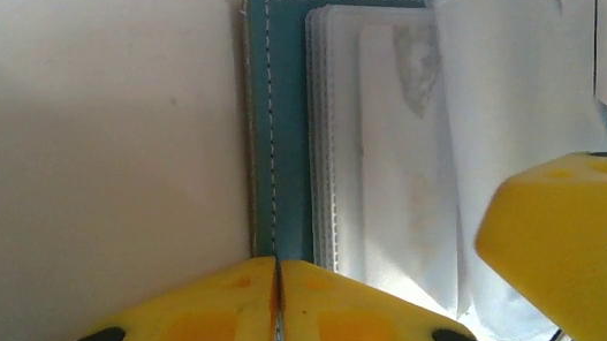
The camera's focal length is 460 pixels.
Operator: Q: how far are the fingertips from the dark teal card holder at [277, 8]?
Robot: approx 5.5 cm
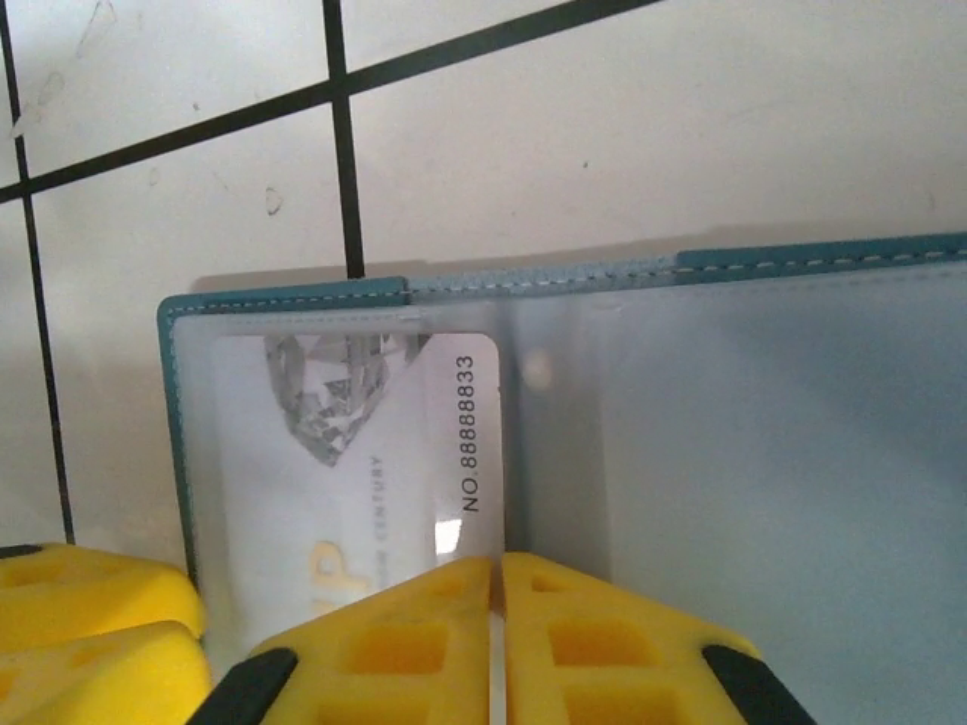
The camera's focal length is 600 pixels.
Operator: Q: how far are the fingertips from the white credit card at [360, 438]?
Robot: approx 3.7 cm
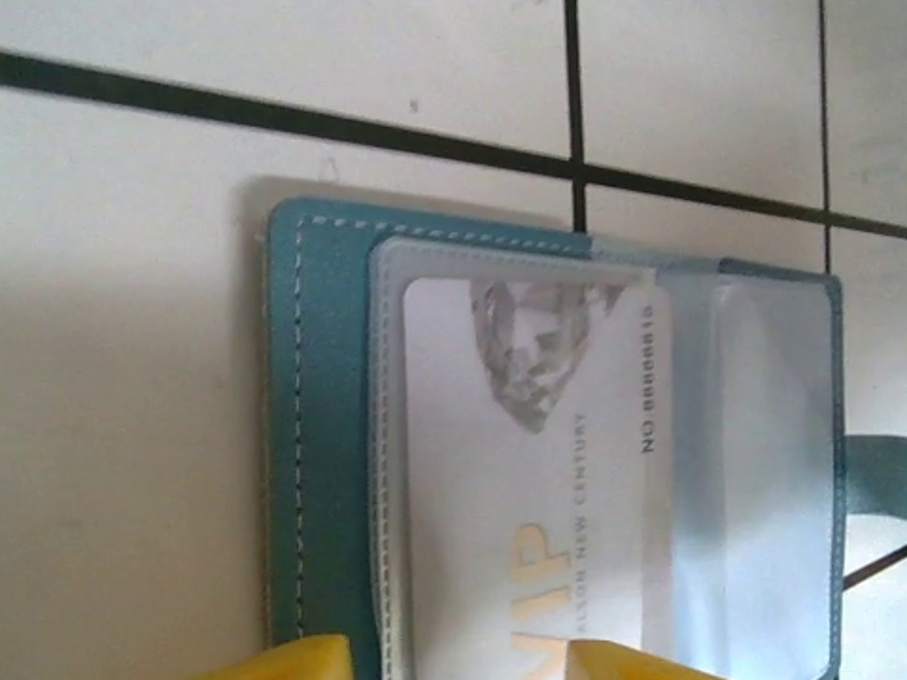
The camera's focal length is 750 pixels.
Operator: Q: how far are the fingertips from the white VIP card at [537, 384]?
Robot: approx 4.4 cm
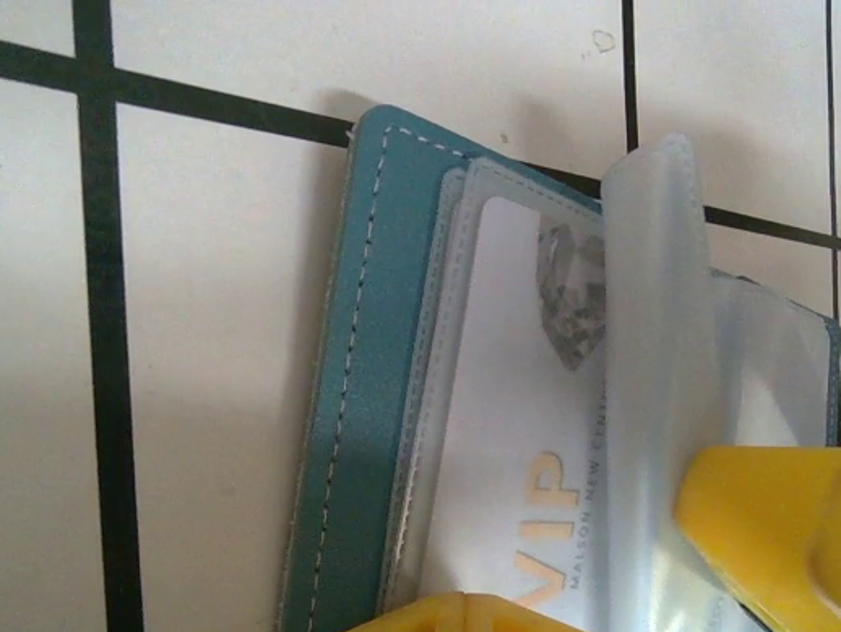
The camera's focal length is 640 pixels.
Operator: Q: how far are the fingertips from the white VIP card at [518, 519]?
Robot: approx 1.9 cm
